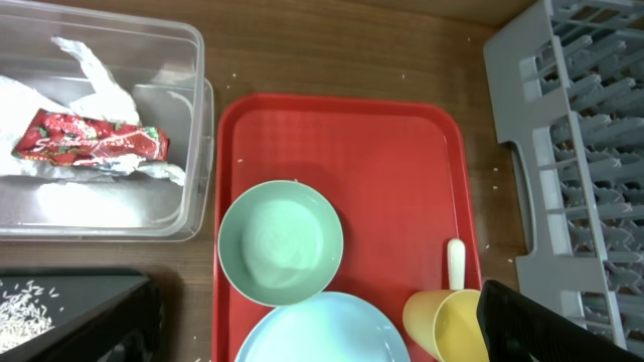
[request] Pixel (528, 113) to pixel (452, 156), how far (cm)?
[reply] 10.5 cm
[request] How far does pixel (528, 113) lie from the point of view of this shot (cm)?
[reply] 40.2 cm
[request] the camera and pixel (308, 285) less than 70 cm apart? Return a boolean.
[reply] true
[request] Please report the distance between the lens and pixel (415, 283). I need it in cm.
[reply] 37.8 cm
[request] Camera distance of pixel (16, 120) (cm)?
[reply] 30.7 cm
